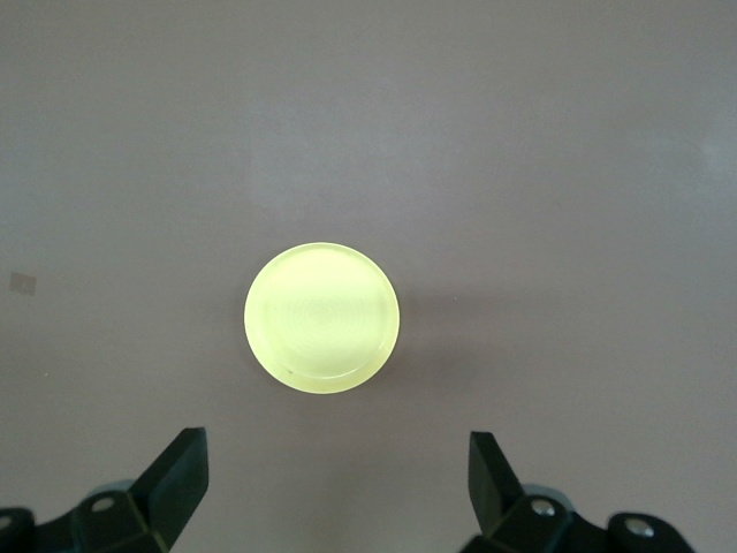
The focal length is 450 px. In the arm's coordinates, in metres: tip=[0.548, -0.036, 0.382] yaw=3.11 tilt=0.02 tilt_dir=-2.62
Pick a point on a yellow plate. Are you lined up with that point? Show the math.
Yellow plate: at (320, 313)
Spot straight below the gripper: (354, 293)
Error right in the picture ≈ -0.042 m
Error up in the picture ≈ -0.024 m
Picture right, in the arm's axes = (cos(yaw), sin(yaw)) = (cos(3.11), sin(3.11)) = (-1.000, 0.032)
Picture up, in the arm's axes = (-sin(yaw), cos(yaw)) = (-0.032, -1.000)
Move = error right · picture right + error up · picture up = -0.042 · (-1.000, 0.032) + (-0.024) · (-0.032, -1.000) = (0.043, 0.023) m
Goal = tip + move = (0.548, -0.036) + (0.043, 0.023) = (0.591, -0.013) m
Length of the move = √(0.043² + 0.023²) = 0.049 m
Lined up (within 0.02 m)? 0.049 ≥ 0.02, so no
